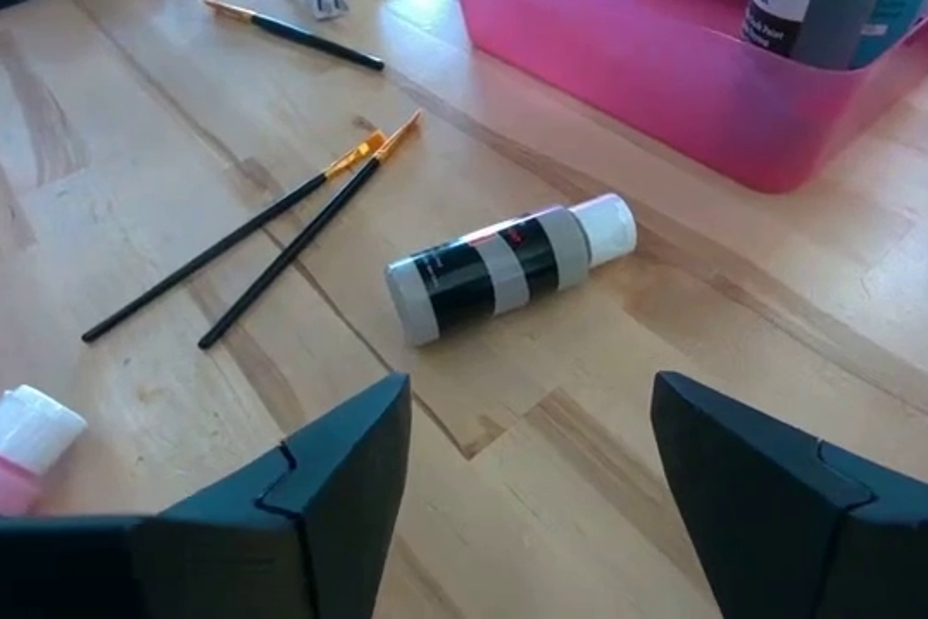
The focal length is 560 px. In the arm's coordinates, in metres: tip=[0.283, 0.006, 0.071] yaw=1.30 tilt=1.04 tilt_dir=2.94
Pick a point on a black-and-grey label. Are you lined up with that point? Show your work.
Black-and-grey label: at (504, 268)
Going straight down, the gripper lands at: (559, 533)
Gap right in the picture: about -0.013 m
Gap up in the picture: about 0.090 m
Picture right, in the arm's axes = (cos(yaw), sin(yaw)) = (cos(1.30), sin(1.30)) = (0.267, 0.964)
Picture up, in the arm's axes = (-sin(yaw), cos(yaw)) = (-0.964, 0.267)
Move = gap right * picture right + gap up * picture up = -0.013 * (0.267, 0.964) + 0.090 * (-0.964, 0.267) = (-0.090, 0.011) m
New position = tip + move = (0.283, 0.006) + (-0.090, 0.011) = (0.193, 0.017) m
Length of the move = sqrt((-0.090)^2 + 0.011^2) = 0.091 m
Lined up (within 0.02 m)? 0.091 >= 0.02, so no
